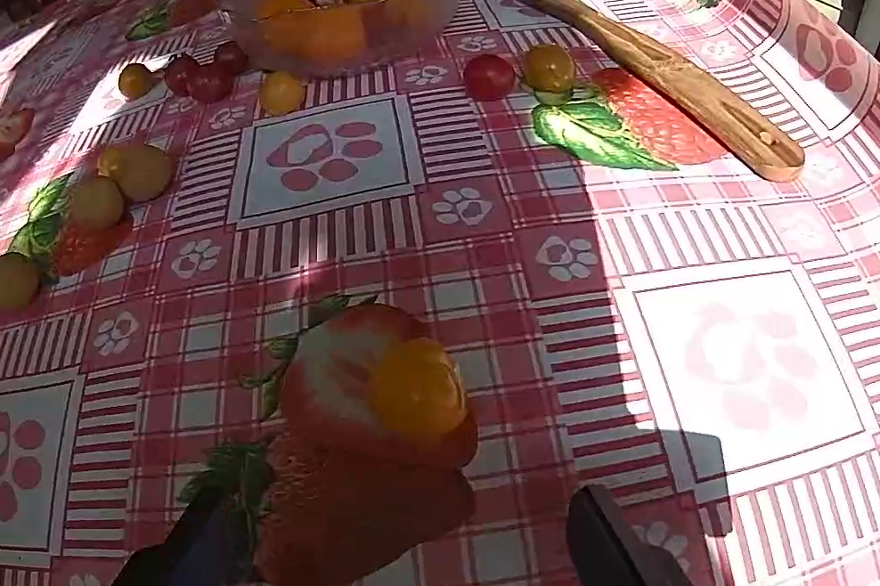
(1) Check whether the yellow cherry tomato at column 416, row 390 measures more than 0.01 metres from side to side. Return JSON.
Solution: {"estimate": true}
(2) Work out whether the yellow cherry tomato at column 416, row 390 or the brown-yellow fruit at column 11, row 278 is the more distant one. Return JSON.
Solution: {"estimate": "brown-yellow fruit"}
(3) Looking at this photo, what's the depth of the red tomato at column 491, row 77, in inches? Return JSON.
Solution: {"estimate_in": 7.9}
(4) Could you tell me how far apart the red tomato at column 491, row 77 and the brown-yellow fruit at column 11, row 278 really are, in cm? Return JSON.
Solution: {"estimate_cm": 21.0}
